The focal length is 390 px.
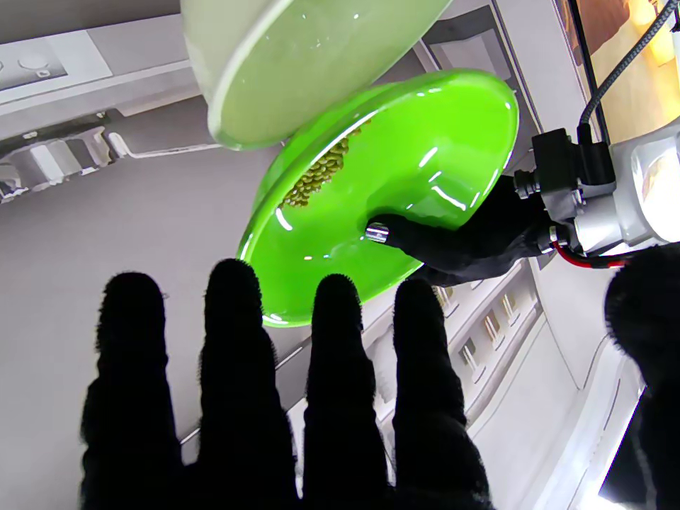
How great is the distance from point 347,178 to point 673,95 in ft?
11.507

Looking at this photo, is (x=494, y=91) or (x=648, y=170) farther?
(x=648, y=170)

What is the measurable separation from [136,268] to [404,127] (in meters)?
0.323

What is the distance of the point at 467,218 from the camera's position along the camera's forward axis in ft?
0.873

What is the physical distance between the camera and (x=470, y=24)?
84.4 centimetres

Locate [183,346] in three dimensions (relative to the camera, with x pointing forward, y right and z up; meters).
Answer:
(0.415, -0.173, -0.101)

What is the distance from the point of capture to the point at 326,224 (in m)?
0.261

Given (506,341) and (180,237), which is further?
(506,341)

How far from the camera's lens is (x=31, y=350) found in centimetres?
34.3

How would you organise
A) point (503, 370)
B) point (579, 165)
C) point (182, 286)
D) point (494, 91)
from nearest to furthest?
point (494, 91) < point (579, 165) < point (182, 286) < point (503, 370)

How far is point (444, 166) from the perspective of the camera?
0.815 ft

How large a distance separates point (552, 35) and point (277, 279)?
1.172 metres

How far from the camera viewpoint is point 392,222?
0.269m

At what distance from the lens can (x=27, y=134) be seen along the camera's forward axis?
0.361 meters

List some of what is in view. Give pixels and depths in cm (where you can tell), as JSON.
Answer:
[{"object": "beans", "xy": [321, 173]}, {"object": "bowl", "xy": [387, 192], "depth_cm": 26.2}, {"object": "funnel", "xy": [303, 64]}]

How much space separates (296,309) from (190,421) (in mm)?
245

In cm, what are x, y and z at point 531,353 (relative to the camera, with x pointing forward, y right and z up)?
(82.9, 39.2, -20.3)

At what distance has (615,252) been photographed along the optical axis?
24.9cm
